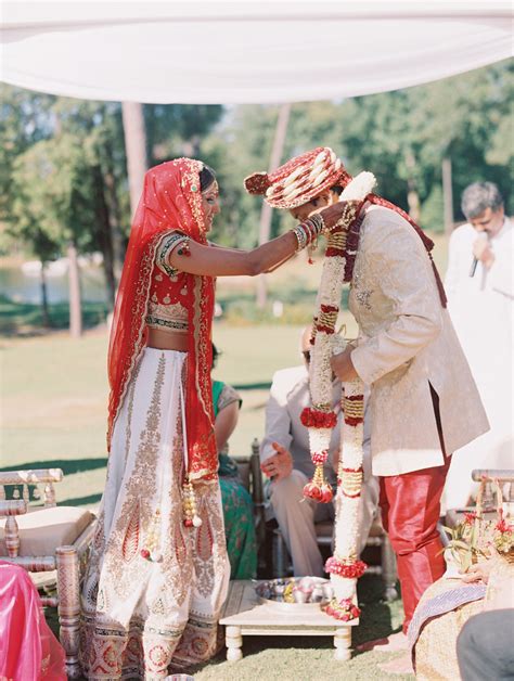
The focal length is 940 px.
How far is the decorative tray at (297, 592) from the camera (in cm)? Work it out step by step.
Opposite edges: (254, 589), (330, 591)
Real span ≈ 37.0 cm
Span in pixels = √((330 − 254)² + (591 − 589)²) = 76 px
Distance from the camera = focal length × real span / span in pixels = 940 × 37.0 / 76 = 457.6 cm
